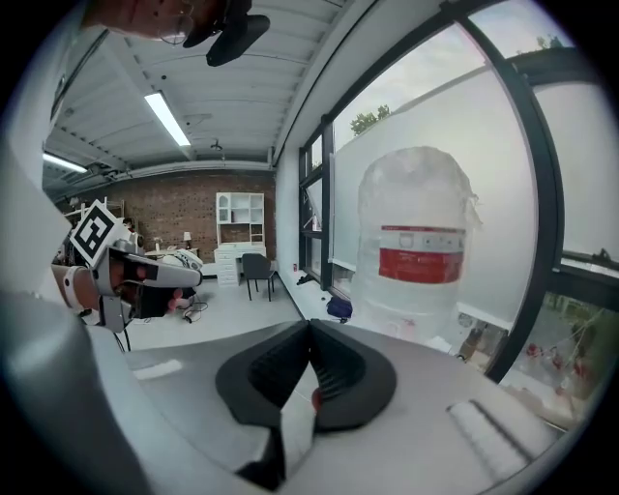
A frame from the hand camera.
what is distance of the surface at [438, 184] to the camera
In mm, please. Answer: Its depth is about 179 mm.
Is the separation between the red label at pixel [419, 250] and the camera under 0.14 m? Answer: No.
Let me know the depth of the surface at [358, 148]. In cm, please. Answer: That's 112.8 cm.
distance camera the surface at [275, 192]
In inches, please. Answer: Roughly 128.0 in from the viewpoint.
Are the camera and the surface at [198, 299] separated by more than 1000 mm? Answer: Yes.
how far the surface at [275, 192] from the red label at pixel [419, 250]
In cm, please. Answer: Somewhere around 345.0 cm.
